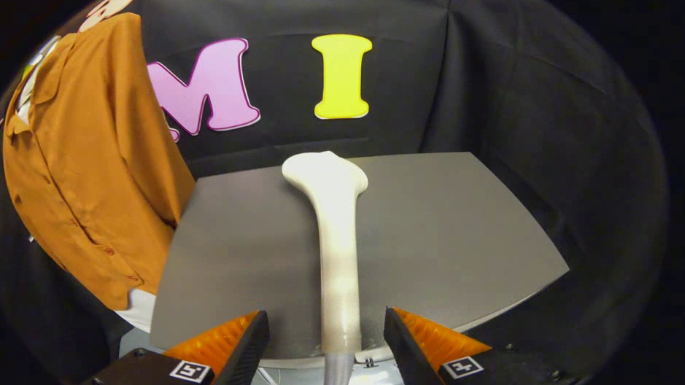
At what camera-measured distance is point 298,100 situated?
616mm

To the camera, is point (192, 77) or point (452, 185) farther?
point (192, 77)

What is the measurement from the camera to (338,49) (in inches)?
21.02

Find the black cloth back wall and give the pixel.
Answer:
(510, 90)

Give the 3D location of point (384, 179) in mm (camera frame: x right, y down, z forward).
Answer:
(62, -23, 344)

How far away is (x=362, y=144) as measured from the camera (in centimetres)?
77.8

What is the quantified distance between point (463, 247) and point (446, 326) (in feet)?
0.353

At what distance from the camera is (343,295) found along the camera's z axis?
0.551 feet

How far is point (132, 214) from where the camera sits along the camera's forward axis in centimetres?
22.3

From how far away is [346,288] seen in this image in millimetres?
173

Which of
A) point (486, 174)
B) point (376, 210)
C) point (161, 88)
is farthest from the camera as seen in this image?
point (161, 88)

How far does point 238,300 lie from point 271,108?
57.9 cm

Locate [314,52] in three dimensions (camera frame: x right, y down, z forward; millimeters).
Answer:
(-66, -430, 525)

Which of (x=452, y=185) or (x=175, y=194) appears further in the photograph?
(x=452, y=185)

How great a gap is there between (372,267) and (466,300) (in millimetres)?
108

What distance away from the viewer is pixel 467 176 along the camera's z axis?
352 mm

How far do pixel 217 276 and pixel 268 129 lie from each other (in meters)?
0.546

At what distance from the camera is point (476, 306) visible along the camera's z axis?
0.611 feet
